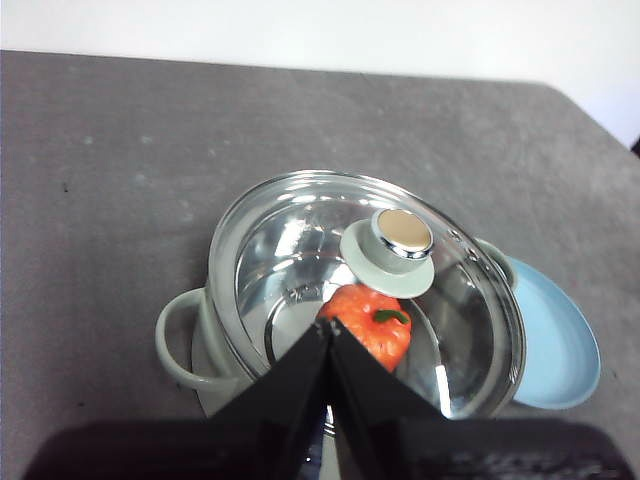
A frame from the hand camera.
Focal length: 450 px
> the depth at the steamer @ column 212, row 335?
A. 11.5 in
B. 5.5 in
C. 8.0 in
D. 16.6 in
A
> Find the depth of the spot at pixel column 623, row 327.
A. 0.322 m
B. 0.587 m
B
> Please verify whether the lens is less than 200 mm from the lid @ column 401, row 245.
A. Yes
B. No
B
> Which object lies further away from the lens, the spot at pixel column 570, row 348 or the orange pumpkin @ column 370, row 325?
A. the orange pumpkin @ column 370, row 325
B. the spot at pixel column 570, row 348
B
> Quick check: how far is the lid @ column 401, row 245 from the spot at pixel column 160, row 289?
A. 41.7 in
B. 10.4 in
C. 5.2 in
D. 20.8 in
B
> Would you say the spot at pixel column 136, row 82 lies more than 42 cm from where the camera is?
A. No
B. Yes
B
